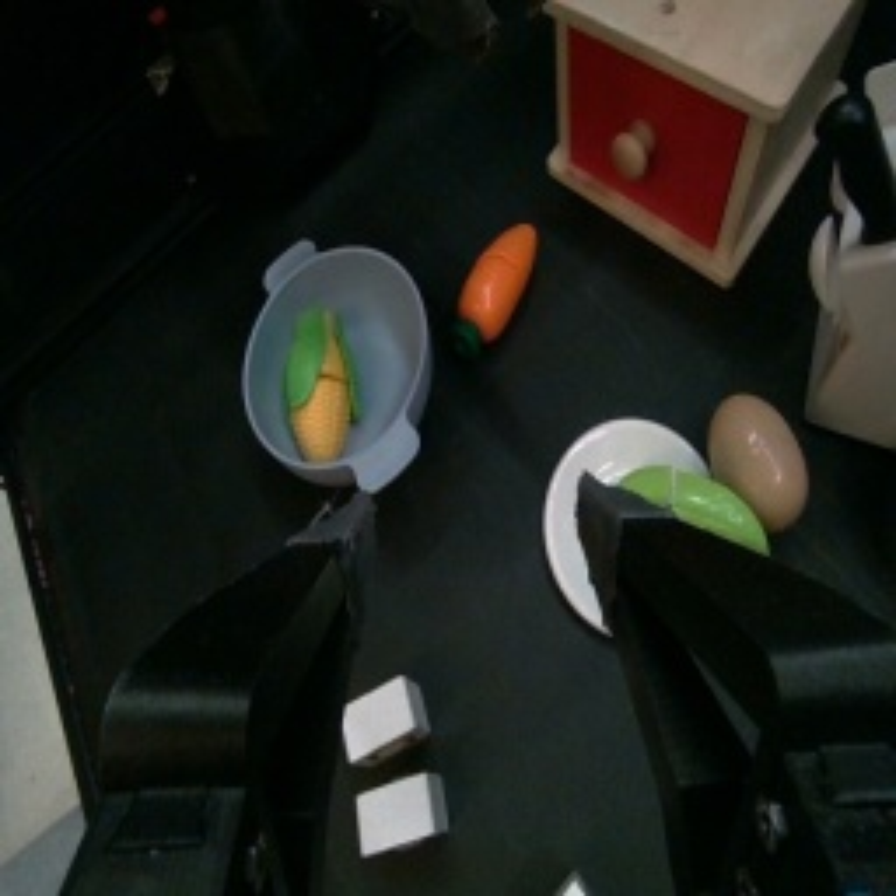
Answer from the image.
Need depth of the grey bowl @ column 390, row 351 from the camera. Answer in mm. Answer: 436 mm
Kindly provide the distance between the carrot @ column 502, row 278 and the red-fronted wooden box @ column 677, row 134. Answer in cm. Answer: 14.2 cm
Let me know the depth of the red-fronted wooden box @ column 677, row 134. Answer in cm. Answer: 37.8 cm
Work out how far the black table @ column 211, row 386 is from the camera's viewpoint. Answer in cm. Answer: 48.3 cm
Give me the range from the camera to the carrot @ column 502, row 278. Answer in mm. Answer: 425 mm
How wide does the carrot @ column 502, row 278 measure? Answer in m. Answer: 0.042 m
